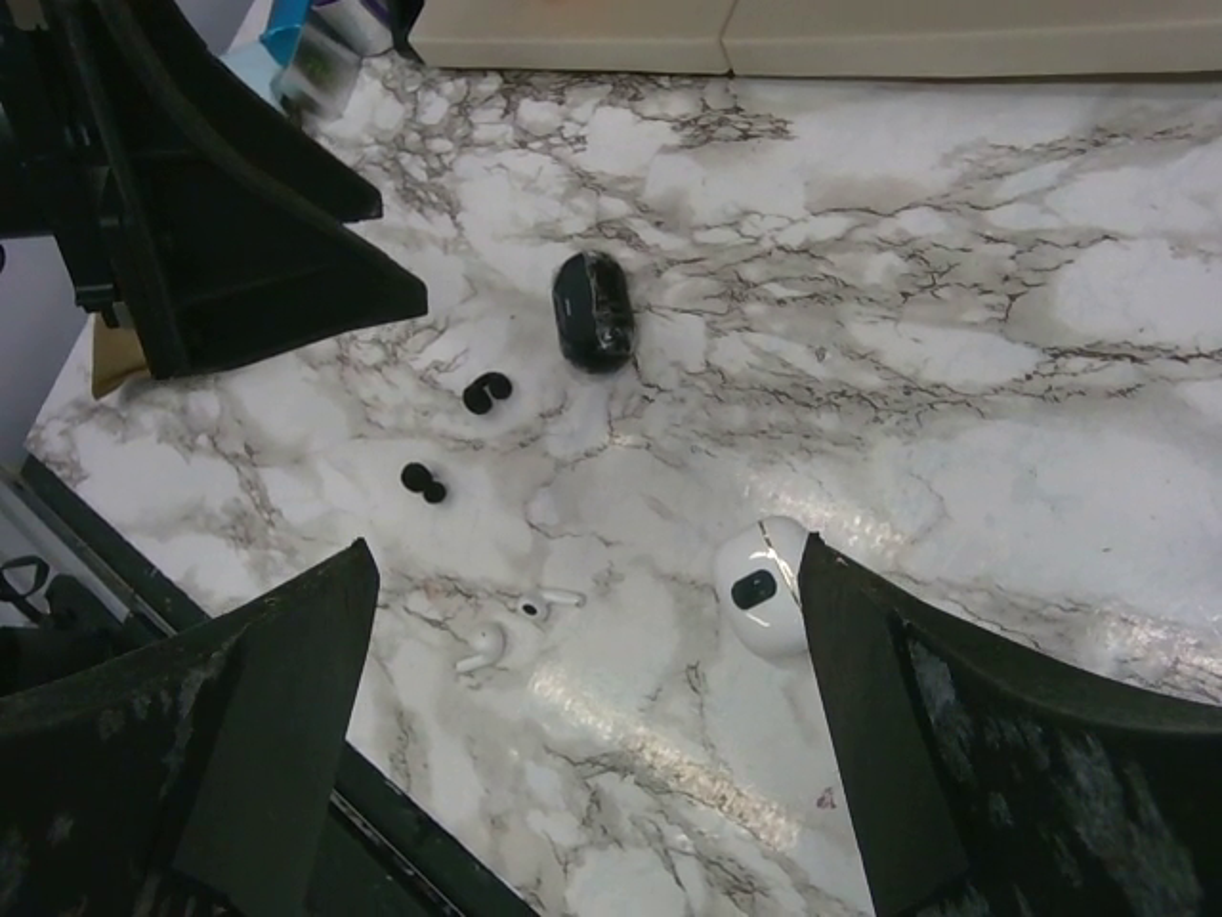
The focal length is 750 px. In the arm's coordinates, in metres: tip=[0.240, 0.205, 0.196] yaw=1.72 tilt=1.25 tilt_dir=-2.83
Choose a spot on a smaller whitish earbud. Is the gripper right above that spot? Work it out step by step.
Smaller whitish earbud: pixel (489, 639)
Spot straight below the gripper: (790, 639)
Error right in the image ≈ -0.150 m
Error up in the image ≈ 0.010 m
Image right, in the arm's axes = (cos(yaw), sin(yaw)) = (cos(1.72), sin(1.72)) = (-0.149, 0.989)
Image up, in the arm's axes = (-sin(yaw), cos(yaw)) = (-0.989, -0.149)
Move = error right * image right + error up * image up = -0.150 * (-0.149, 0.989) + 0.010 * (-0.989, -0.149) = (0.012, -0.150) m
New position = tip + move = (0.240, 0.205) + (0.012, -0.150) = (0.252, 0.055) m
Length of the move = sqrt(0.012^2 + (-0.150)^2) = 0.150 m
Lined up (within 0.02 m)? 0.150 >= 0.02, so no
